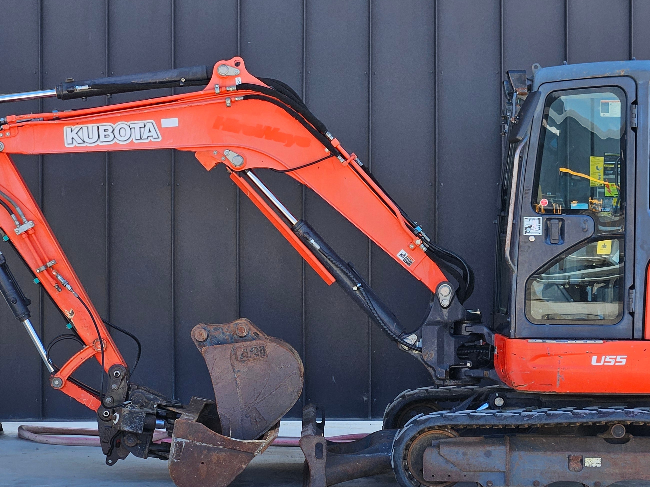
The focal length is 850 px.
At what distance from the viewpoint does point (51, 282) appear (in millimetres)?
6860

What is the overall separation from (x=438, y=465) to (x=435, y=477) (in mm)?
91

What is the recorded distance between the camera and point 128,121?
22.2 feet

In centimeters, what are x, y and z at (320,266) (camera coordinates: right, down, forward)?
(-3, 19, 694)

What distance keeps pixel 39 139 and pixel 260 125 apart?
1.75 metres

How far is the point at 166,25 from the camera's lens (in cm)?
834

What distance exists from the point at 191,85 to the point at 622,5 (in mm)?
4233

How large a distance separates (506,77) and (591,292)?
2.20m

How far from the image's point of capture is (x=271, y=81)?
22.2ft

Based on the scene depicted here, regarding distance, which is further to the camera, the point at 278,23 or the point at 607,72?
the point at 278,23

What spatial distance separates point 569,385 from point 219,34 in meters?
4.74

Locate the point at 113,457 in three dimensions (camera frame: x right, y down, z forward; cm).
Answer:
(-164, 166, 667)

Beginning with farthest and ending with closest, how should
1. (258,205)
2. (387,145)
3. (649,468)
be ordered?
(387,145), (258,205), (649,468)

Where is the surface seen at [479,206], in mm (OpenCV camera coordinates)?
(1503, -361, 8146)

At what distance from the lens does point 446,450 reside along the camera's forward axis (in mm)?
5969

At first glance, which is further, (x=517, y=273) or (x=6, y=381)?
(x=6, y=381)

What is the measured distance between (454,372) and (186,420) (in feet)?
6.95

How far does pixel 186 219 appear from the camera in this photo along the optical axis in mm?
8313

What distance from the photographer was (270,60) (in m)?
8.28

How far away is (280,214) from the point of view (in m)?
6.89

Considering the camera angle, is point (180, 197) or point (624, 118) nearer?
point (624, 118)

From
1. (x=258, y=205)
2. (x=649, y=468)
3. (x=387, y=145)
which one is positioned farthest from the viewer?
(x=387, y=145)

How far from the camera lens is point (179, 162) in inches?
327
